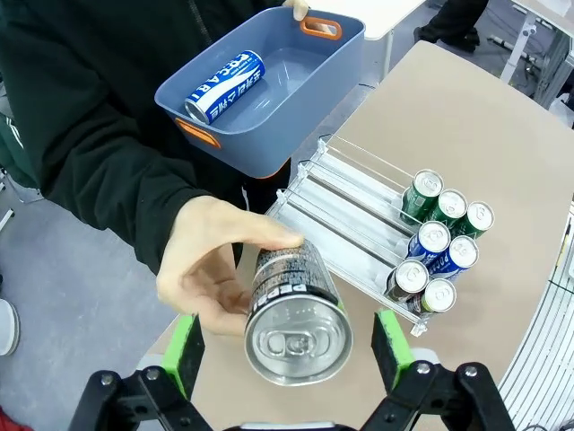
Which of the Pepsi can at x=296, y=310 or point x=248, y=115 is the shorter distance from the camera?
The Pepsi can at x=296, y=310.

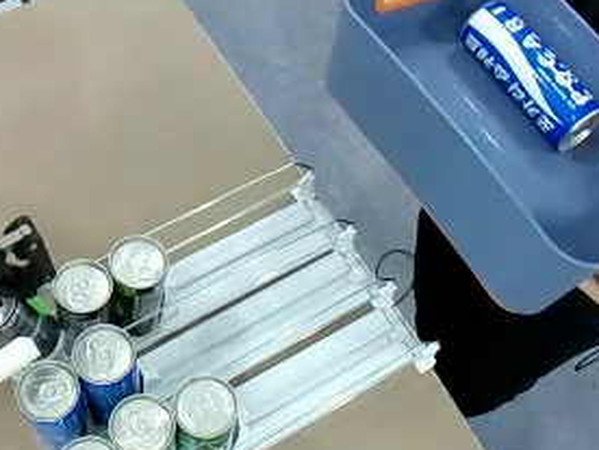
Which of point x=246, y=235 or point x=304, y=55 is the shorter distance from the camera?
Point x=246, y=235.

